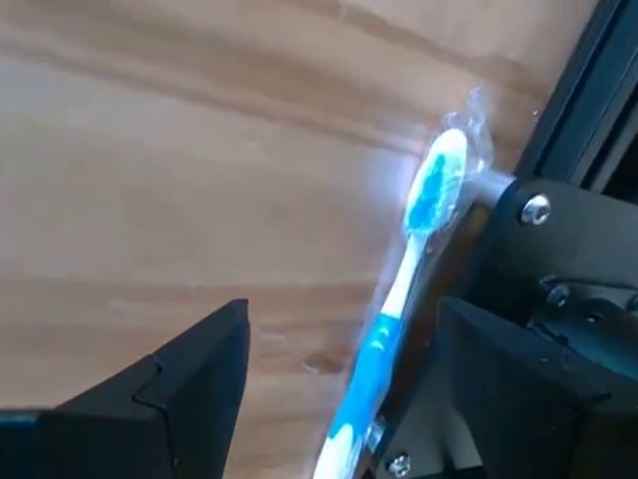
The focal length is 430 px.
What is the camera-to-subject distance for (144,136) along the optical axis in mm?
100

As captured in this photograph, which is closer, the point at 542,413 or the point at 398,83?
the point at 542,413

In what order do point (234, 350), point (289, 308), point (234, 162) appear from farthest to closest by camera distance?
point (289, 308) → point (234, 162) → point (234, 350)

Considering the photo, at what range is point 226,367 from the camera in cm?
8.3

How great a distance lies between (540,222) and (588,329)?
1.66 inches

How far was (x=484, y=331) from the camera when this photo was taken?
8.4cm

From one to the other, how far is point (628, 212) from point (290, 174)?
10.9 centimetres

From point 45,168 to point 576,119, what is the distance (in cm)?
15.4

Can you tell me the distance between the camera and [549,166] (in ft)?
0.48

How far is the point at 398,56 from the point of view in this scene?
115mm

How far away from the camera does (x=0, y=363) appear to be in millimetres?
111

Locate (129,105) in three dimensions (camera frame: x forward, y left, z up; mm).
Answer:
(96, 43, 30)

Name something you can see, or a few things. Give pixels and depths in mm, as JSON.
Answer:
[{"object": "blue toothbrush", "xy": [376, 353], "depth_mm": 149}, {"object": "black frame rail", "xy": [621, 120], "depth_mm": 143}]

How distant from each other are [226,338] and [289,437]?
102mm

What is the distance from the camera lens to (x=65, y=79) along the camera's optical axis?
0.09 m

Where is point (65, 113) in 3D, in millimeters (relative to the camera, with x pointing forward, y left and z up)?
(92, 55, 27)

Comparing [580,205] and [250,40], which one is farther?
[580,205]

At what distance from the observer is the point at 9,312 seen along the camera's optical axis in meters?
0.11
